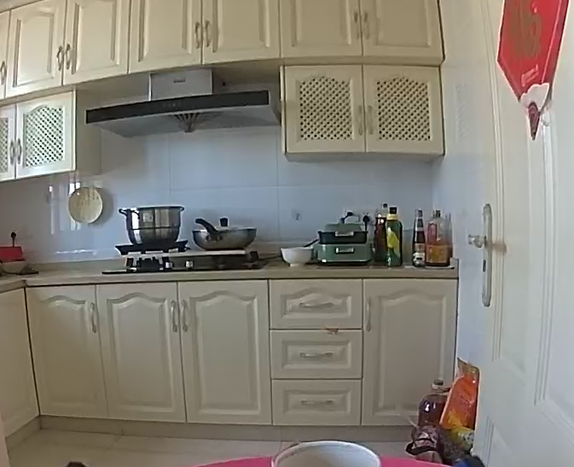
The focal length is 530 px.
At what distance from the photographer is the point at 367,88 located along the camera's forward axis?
7.993 ft

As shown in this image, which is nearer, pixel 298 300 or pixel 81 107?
pixel 298 300

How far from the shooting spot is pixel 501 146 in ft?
3.70

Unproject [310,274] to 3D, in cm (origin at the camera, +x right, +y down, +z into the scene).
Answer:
(10.2, 17.4, 224.1)

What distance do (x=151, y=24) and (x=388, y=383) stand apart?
6.722 ft

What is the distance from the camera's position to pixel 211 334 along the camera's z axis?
228.6 cm

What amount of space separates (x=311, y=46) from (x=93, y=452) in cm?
211.4

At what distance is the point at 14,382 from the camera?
7.127ft

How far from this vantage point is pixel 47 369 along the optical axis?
7.711 feet

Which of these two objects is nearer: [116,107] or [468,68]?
[468,68]

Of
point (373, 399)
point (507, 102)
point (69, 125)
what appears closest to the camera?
point (507, 102)

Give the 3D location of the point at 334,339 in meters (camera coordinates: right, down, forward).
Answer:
(0.208, 0.454, 2.235)

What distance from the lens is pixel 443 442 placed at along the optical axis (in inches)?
62.09

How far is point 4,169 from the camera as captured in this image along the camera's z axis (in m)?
2.62

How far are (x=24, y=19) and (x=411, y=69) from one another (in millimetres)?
2050

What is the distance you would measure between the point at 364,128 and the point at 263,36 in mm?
644

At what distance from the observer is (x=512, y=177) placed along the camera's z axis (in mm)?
1066

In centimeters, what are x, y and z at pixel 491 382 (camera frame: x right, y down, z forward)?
(50.6, 34.9, 118.1)

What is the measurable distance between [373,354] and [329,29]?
1.50 metres

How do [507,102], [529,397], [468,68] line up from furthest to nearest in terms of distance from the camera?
[468,68] → [507,102] → [529,397]

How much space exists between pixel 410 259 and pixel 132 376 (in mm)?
1409

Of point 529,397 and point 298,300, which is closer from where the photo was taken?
point 529,397

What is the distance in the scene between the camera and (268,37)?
7.792 ft
